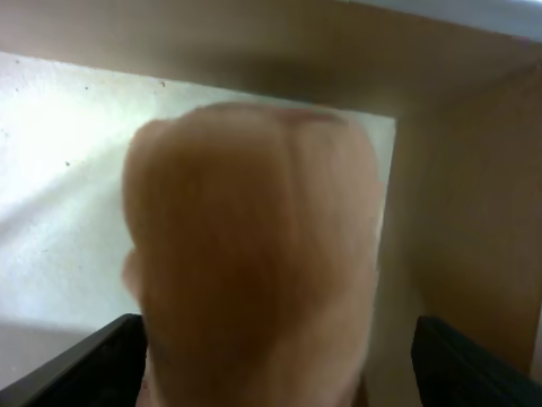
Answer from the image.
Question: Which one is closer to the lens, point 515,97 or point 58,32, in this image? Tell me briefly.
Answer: Point 515,97, I think.

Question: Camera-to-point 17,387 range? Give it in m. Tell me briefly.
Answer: Roughly 0.060 metres from the viewpoint.

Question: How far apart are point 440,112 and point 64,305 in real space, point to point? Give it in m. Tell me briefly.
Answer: The distance is about 0.168 metres.

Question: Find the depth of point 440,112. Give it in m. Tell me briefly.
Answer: I'd say 0.123 metres.

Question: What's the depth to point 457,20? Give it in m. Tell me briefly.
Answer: Roughly 0.072 metres from the viewpoint.

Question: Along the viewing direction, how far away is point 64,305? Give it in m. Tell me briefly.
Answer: Roughly 0.157 metres from the viewpoint.

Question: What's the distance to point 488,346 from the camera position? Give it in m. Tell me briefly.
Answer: It's about 0.087 metres away.

